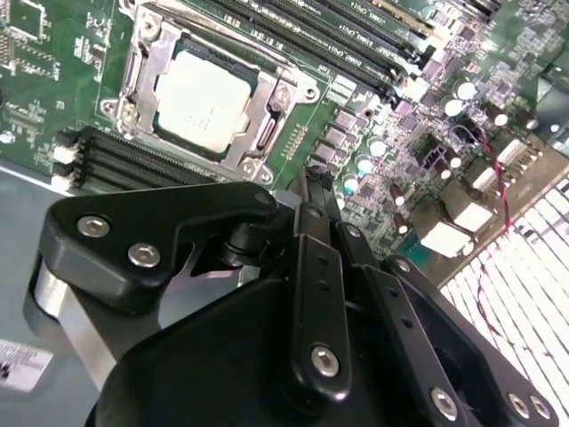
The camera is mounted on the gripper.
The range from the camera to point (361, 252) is 115 mm.
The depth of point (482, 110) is 180 mm.
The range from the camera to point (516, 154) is 176 mm.
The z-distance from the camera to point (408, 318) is 85 mm.
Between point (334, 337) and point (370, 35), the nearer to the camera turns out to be point (334, 337).
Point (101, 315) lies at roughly 69 mm from the camera.
